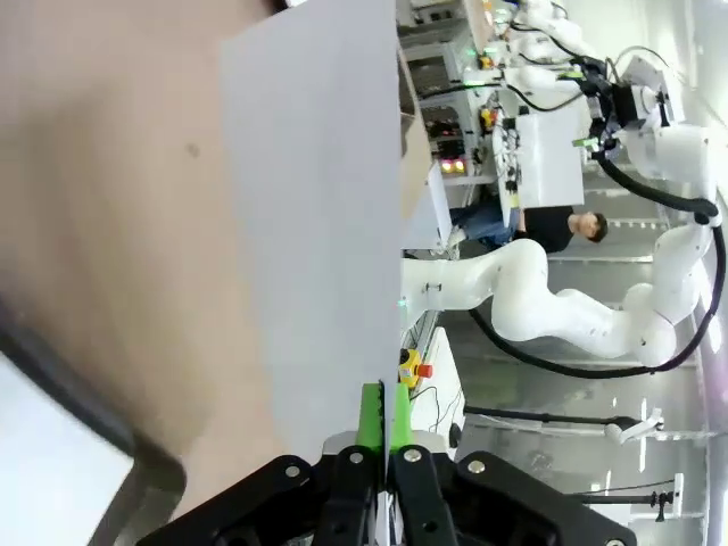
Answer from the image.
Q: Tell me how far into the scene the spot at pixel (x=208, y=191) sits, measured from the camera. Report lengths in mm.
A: Its depth is about 352 mm.
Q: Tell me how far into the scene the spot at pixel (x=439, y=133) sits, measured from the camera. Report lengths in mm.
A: Its depth is about 2363 mm.
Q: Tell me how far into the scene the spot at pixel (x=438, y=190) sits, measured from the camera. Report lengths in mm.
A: Its depth is about 2312 mm.
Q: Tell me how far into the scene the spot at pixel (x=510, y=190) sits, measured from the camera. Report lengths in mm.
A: Its depth is about 2339 mm.
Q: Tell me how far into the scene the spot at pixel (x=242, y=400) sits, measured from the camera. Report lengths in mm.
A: Its depth is about 398 mm.
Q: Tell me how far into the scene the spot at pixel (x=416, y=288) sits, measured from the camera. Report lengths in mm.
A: Its depth is about 889 mm.
